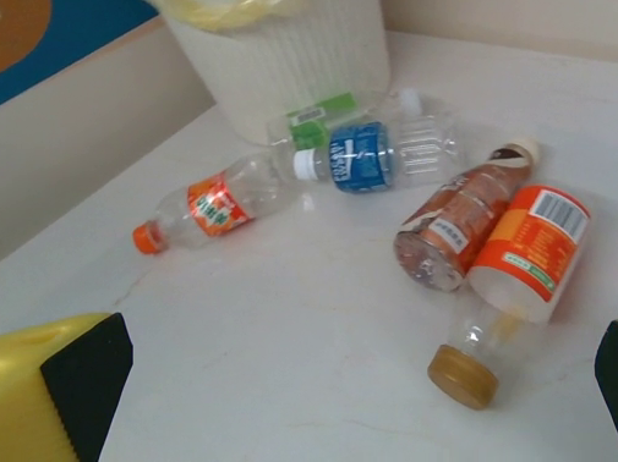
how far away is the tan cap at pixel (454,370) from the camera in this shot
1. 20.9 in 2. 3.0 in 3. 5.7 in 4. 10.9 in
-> 4.
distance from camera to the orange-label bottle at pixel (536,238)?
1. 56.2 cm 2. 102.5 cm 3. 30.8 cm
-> 3.
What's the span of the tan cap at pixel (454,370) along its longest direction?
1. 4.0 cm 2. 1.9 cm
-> 1.
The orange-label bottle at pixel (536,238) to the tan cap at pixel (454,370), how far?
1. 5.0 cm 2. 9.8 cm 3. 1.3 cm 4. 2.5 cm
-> 2.
